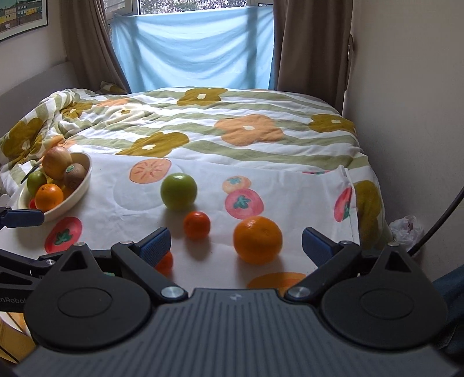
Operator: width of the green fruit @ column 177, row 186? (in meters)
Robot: 0.053 metres
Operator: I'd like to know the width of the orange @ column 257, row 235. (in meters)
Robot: 0.056 metres
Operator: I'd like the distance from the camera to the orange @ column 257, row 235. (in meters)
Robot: 0.230 metres
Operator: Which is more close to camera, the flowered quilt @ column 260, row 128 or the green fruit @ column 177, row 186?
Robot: the green fruit
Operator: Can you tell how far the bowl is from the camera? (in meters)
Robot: 0.373 metres
